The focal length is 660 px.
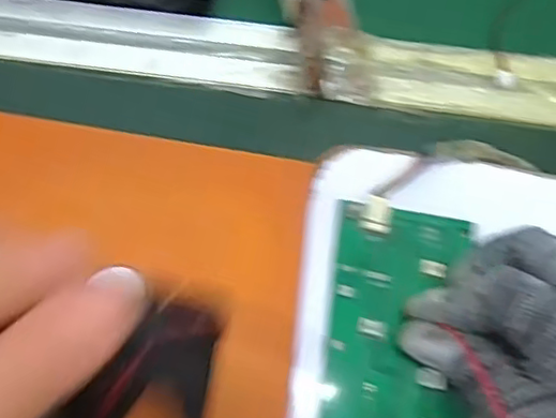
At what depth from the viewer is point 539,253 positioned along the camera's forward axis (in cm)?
27.1

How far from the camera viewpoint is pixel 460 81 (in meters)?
0.374

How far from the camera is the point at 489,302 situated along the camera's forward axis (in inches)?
10.67

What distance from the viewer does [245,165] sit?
1.150 feet

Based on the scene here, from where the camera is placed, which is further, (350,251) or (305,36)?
(305,36)

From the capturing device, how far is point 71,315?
0.125m

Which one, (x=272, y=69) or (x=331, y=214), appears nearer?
(x=331, y=214)

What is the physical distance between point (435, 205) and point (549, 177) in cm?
6.4

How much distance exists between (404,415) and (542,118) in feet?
0.605

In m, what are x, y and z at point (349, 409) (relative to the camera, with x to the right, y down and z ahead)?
(0.030, 0.085, 0.299)

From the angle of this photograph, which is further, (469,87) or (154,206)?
(469,87)

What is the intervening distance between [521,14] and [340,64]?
228 millimetres

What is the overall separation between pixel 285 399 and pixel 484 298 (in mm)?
93

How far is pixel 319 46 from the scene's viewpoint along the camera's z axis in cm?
36.7

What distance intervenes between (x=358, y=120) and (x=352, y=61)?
33 millimetres

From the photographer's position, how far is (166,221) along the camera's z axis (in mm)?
325

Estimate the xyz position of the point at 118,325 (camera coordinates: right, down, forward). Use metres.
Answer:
(-0.031, 0.022, 0.129)

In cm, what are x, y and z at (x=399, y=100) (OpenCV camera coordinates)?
(6.6, -6.1, 36.9)

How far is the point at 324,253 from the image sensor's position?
12.49 inches

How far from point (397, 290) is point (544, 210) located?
0.088 metres

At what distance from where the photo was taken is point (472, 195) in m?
0.335
